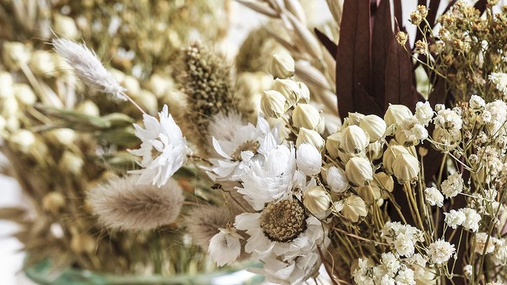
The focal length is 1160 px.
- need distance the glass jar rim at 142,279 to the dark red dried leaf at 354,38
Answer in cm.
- 17.1 centimeters
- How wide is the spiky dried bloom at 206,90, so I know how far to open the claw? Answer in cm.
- 1.9 centimeters
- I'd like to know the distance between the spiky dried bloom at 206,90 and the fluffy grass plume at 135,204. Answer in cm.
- 5.0 centimeters
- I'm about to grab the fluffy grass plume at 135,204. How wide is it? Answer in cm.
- 1.9 centimeters
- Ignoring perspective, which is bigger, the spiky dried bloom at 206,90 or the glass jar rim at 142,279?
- the glass jar rim
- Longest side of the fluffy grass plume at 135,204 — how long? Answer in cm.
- 3.2 centimeters
